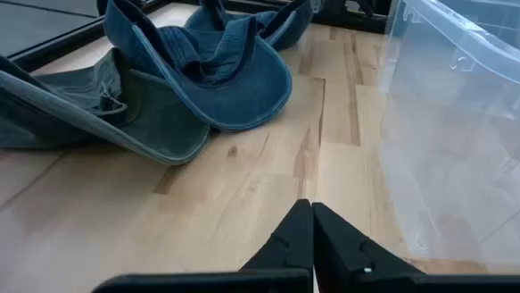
Check whether the hat at column 225, row 71 lies right of the TCP.
A) Yes
B) No
B
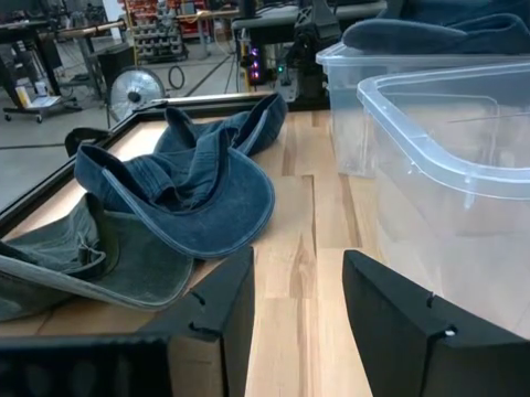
Check whether the hat at column 94, row 257 lies right of the TCP.
A) No
B) Yes
A
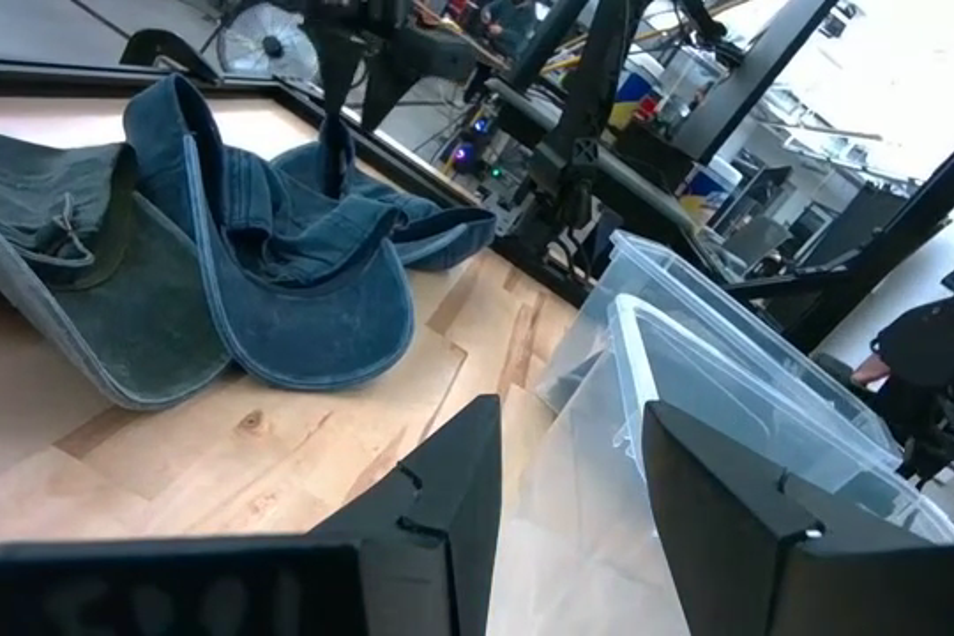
Check whether the hat at column 69, row 241 lies right of the TCP.
A) Yes
B) No
B
